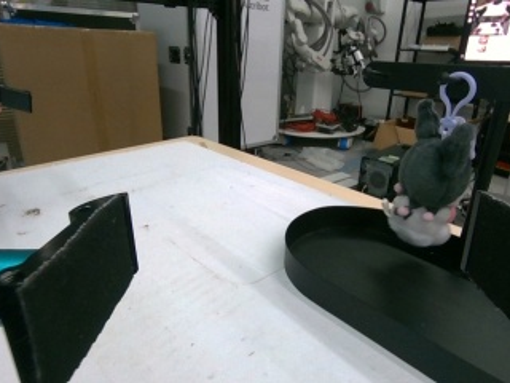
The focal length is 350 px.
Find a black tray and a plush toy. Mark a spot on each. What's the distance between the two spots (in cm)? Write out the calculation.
Black tray: at (394, 286), depth ~ 32.1 cm
Plush toy: at (435, 166), depth ~ 29.0 cm
Gap across the image ~ 11.1 cm
Depth gap = 32.1 - 29.0 = 3.1 cm
Distance = sqrt(gap across the image**2 + depth gap**2) = sqrt(11.1**2 + 3.1**2) = 11.5 cm
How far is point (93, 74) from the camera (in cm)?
181.6
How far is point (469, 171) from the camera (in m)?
0.283
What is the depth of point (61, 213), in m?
0.440
